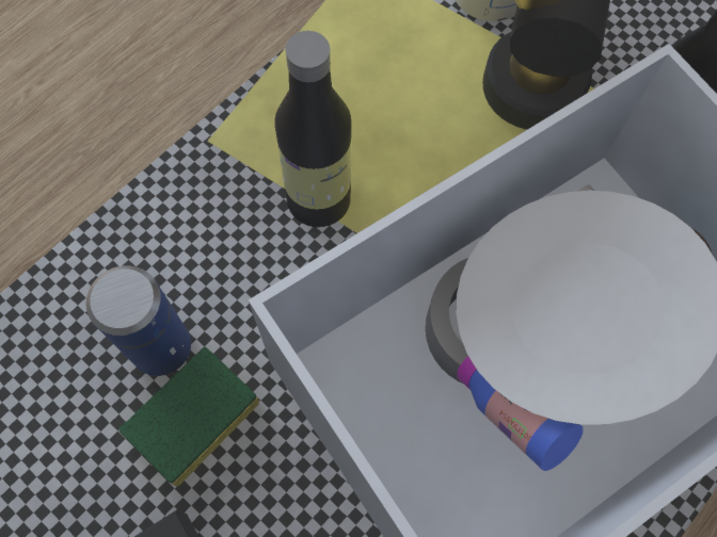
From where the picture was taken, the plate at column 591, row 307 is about 61 centimeters away.
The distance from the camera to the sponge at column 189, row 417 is 66 centimeters.
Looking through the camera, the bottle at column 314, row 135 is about 61 centimeters away.
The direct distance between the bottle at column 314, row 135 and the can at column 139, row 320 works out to 19 centimeters.
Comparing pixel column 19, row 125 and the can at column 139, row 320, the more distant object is pixel column 19, row 125.
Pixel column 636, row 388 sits 57 centimeters from the camera.
